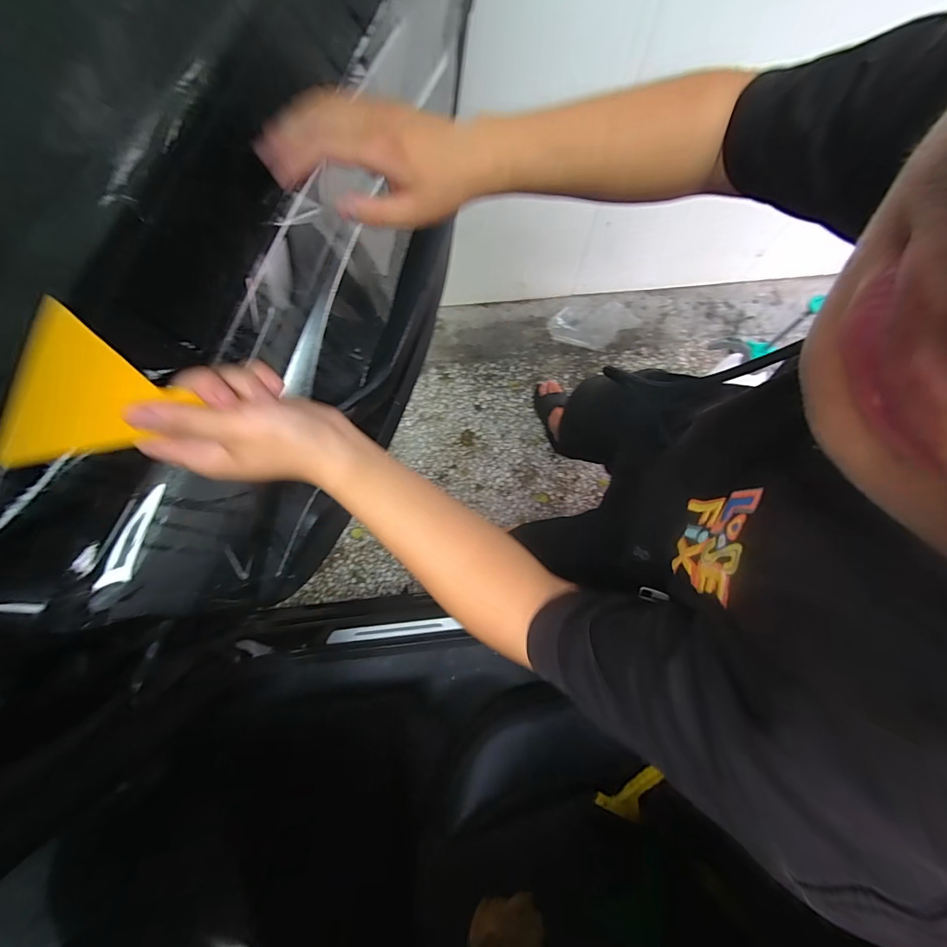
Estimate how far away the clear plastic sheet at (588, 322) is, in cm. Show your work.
Edges: (547, 331), (640, 322)
True size ~ 31.7 cm
Apparent size = sqrt((640 - 547)**2 + (331 - 322)**2) = 93 px
Focal length ~ 410 px
Depth = focal length * true size / apparent size = 410 * 31.7 / 93 = 139.8 cm
